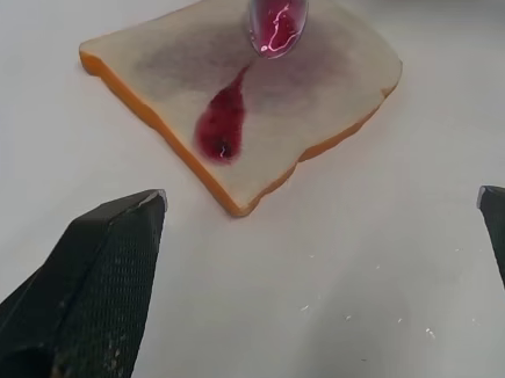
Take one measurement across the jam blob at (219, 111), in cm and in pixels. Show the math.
True size ≈ 1.6 cm
Endpoints: (204, 110), (243, 114)
Size in the image = √((243 − 204)² + (114 − 110)²) = 39 px
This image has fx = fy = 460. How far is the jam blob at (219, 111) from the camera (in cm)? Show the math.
Distance = focal length × true size / size in the image = 460 × 1.6 / 39 = 18.9 cm
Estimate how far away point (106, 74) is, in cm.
19.9
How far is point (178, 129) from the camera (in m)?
0.184
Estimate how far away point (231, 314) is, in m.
0.153
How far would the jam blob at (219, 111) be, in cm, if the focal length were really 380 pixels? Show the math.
Distance = focal length × true size / size in the image = 380 × 1.6 / 39 = 15.6 cm
